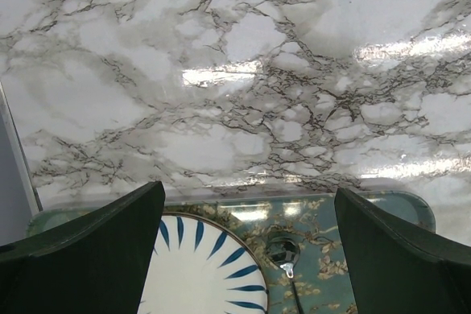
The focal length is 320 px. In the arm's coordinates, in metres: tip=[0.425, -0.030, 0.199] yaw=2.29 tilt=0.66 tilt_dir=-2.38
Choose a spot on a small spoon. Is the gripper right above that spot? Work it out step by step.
Small spoon: at (283, 251)
Where the gripper would land: (260, 136)
Gap right in the image ≈ 0.024 m
Gap up in the image ≈ -0.114 m
Image right, in the arm's axes = (cos(yaw), sin(yaw)) = (cos(2.29), sin(2.29)) = (-0.659, 0.752)
Image up, in the arm's axes = (-sin(yaw), cos(yaw)) = (-0.752, -0.659)
Move = gap right × image right + gap up × image up = 0.024 × (-0.659, 0.752) + (-0.114) × (-0.752, -0.659) = (0.070, 0.093) m
Goal = tip + move = (0.425, -0.030) + (0.070, 0.093) = (0.495, 0.063) m
Length of the move = √(0.070² + 0.093²) = 0.116 m
Lined up (within 0.02 m)? 0.116 ≥ 0.02, so no
